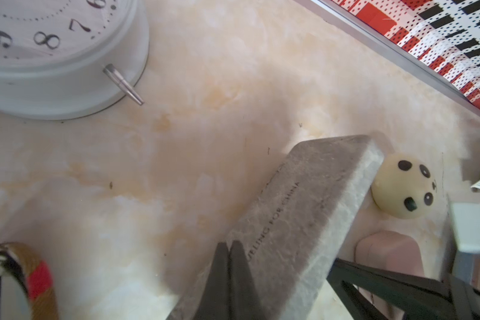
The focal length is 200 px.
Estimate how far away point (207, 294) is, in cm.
6.5
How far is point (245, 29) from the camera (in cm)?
19.5
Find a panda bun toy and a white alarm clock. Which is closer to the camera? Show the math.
Panda bun toy: pixel (404, 187), depth ≈ 21.0 cm
White alarm clock: pixel (31, 39), depth ≈ 9.3 cm
Comparison: 9.3 < 21.0
Closer to the camera: white alarm clock
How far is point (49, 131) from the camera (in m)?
0.126
